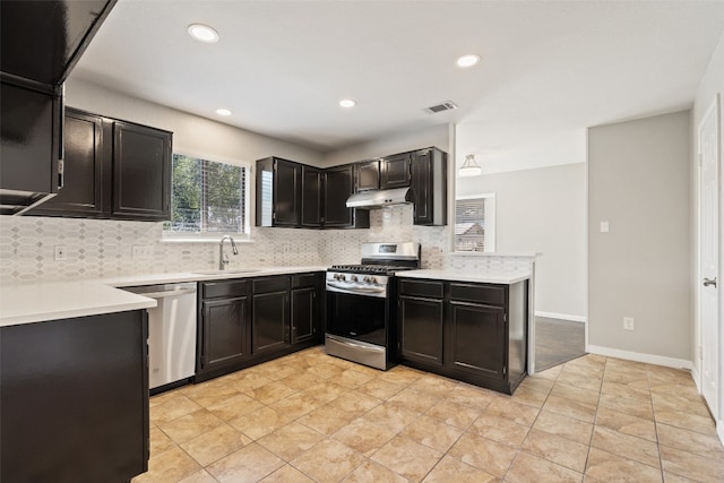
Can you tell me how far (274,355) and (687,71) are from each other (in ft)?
14.1

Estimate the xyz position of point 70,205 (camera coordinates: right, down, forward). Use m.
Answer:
(-2.14, -0.27, 2.57)

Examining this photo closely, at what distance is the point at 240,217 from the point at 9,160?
2667 mm

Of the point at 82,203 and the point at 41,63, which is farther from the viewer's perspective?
the point at 82,203

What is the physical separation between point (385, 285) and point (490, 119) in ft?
7.01

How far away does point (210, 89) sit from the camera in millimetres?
3012

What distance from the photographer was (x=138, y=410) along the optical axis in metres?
1.64

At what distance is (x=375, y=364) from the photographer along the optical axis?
3369 millimetres

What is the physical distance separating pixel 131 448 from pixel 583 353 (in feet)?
13.7

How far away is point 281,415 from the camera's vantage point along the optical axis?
242 centimetres

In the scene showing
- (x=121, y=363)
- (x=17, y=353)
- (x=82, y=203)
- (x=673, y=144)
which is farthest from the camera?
(x=673, y=144)

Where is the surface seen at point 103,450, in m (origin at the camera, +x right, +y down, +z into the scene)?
(-1.14, 0.92, 1.54)

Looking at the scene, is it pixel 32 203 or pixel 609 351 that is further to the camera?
pixel 609 351

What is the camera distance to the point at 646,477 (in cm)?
180

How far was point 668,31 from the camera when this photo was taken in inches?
86.0

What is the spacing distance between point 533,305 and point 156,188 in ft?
11.8

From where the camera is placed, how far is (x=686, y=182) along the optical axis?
133 inches

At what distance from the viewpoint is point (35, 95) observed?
58.3 inches

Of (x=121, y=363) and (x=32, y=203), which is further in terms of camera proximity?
(x=32, y=203)

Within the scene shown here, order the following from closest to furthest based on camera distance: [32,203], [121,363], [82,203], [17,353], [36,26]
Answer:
[36,26], [17,353], [121,363], [32,203], [82,203]

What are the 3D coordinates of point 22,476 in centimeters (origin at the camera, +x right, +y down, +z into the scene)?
(-130, 90, 133)

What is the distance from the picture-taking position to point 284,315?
3648 millimetres

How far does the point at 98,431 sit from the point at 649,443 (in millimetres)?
2975
